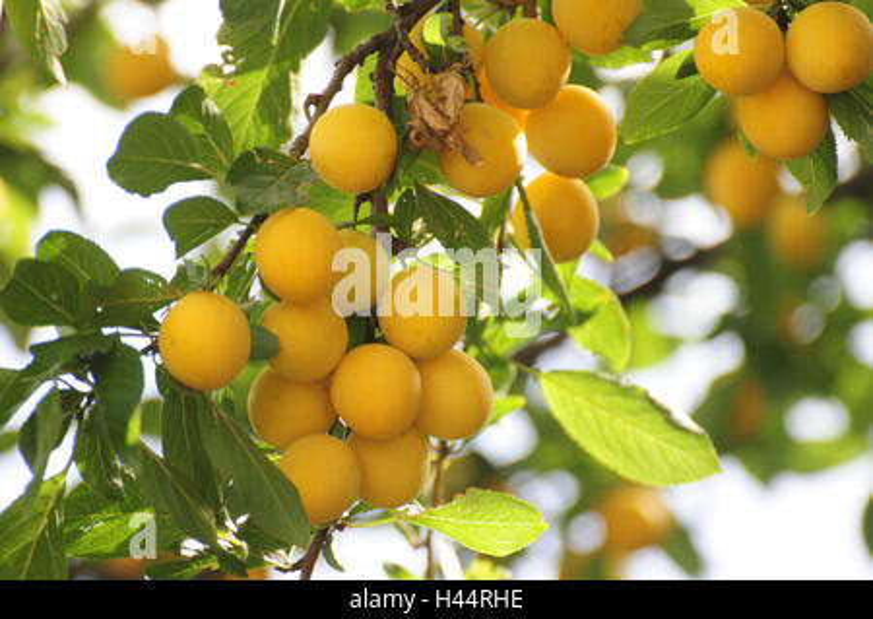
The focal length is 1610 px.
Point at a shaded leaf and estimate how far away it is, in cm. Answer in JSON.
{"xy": [629, 429], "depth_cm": 52.5}
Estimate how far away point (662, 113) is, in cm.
49.3
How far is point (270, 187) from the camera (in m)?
0.430
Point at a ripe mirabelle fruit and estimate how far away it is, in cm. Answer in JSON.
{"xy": [204, 340], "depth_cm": 40.6}
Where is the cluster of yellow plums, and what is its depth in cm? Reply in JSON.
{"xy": [336, 371], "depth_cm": 43.7}
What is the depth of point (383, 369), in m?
0.426
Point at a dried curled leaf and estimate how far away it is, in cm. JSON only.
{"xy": [439, 113], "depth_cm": 44.9}
